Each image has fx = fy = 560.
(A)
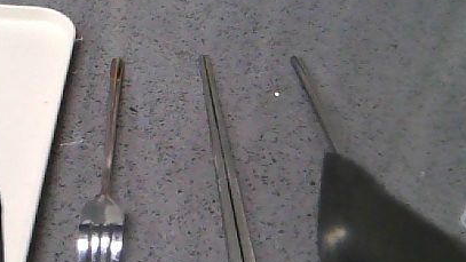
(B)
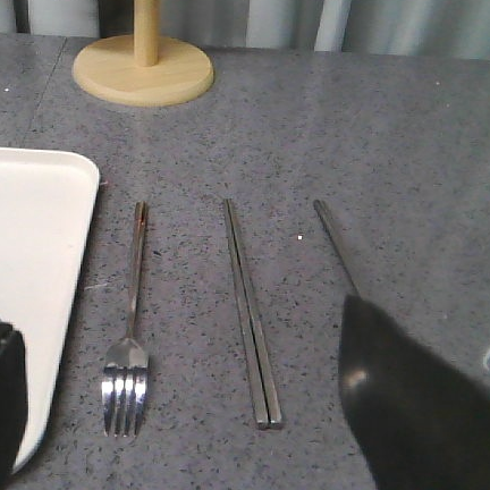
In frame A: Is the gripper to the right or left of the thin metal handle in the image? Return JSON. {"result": "right"}
